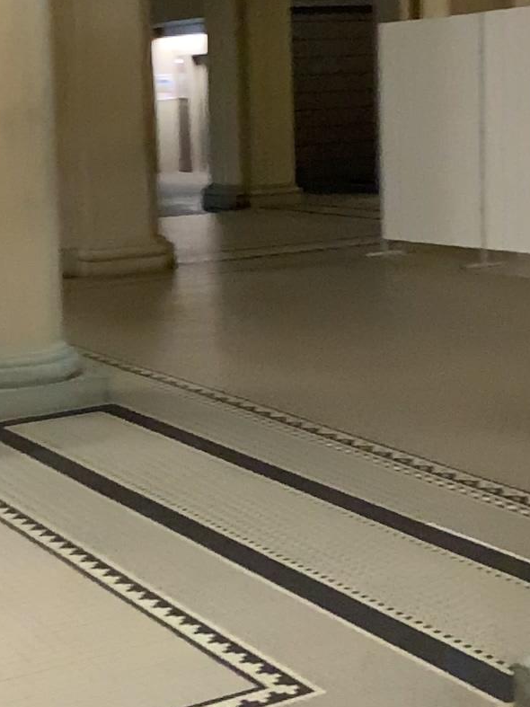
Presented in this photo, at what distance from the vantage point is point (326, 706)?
11.1ft

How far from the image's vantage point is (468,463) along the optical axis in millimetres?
5037

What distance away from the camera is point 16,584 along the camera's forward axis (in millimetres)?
4249

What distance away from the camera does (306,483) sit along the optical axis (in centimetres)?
505

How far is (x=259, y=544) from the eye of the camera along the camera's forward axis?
14.8 feet

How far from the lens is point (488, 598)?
4.02 metres
